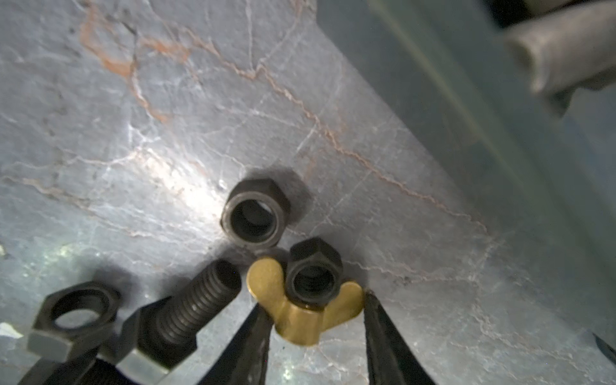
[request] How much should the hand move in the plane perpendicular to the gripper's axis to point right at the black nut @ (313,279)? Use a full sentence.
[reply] Lining up the fingers on the black nut @ (313,279) means moving them 0.4 centimeters to the left and 1.8 centimeters up.
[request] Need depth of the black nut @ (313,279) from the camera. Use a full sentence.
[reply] The black nut @ (313,279) appears at a camera distance of 8.8 centimeters.
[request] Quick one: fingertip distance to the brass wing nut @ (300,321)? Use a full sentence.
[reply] The brass wing nut @ (300,321) sits 1.5 centimeters from the gripper's fingertips.
